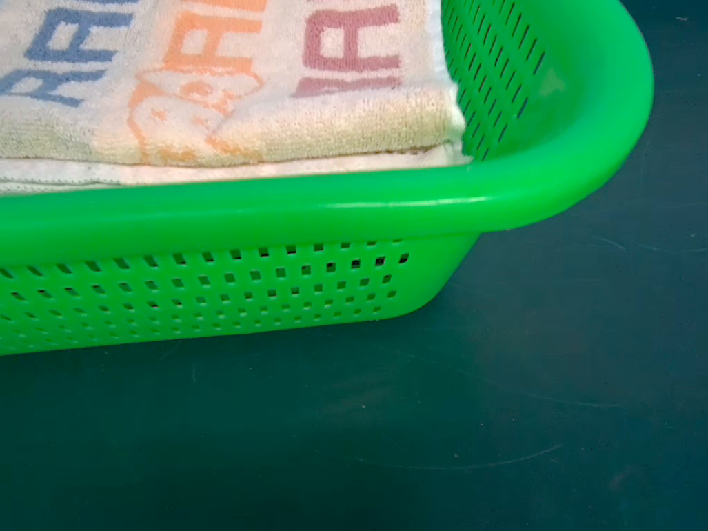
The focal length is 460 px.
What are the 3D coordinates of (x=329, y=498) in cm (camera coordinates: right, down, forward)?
(-0.8, 7.1, 14.9)

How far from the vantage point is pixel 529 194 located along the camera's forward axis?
0.343 ft

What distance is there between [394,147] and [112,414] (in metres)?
0.134

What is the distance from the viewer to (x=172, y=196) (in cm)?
10.3

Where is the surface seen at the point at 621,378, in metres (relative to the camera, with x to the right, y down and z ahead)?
(0.100, 0.040, 0.177)

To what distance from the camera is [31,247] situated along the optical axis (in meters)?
0.102

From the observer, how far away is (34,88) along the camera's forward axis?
0.186 metres

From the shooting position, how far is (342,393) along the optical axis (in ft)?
0.552

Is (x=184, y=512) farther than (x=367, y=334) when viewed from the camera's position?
No

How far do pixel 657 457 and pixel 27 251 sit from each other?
0.651ft

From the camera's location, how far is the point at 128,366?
0.170 m

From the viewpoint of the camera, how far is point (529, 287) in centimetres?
19.8

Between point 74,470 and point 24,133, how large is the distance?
11.5 cm

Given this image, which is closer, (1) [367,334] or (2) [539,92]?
(2) [539,92]

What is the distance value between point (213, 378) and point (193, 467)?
3.0 cm

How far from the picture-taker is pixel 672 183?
0.237 metres

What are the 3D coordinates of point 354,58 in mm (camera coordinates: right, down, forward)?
(0, -83, 202)

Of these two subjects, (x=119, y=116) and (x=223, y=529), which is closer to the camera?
(x=223, y=529)

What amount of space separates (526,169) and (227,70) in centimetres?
15.0

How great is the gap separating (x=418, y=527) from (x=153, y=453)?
0.296ft

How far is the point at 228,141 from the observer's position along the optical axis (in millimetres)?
164
